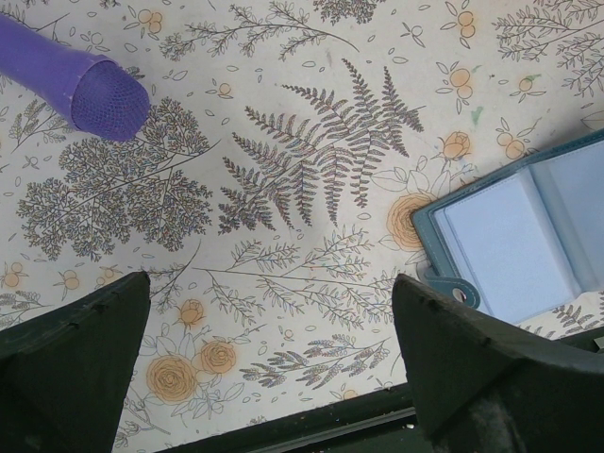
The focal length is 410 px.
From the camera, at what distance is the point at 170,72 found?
0.271 metres

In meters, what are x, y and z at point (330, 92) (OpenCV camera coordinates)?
(0.019, -0.090, 0.274)

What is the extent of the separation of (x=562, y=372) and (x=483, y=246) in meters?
0.229

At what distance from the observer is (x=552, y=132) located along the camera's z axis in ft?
0.919

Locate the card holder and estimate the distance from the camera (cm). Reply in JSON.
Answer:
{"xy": [551, 222], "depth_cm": 27.7}

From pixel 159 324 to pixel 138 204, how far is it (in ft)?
0.296

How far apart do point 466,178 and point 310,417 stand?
0.685 ft

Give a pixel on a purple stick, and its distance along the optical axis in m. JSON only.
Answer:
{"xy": [60, 71], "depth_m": 0.228}

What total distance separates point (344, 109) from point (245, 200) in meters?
0.092

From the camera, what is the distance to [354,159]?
0.921 feet

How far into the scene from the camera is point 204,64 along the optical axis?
271 millimetres

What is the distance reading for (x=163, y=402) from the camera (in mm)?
303

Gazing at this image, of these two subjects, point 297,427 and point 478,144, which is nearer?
point 478,144

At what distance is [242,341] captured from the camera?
297 mm

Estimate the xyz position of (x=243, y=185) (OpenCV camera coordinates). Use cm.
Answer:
(-4.1, -2.9, 28.2)

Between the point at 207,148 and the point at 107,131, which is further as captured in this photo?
the point at 207,148

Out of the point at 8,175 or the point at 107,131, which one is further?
the point at 8,175

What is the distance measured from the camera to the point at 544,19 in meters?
0.270

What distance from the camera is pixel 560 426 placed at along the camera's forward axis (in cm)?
6.4
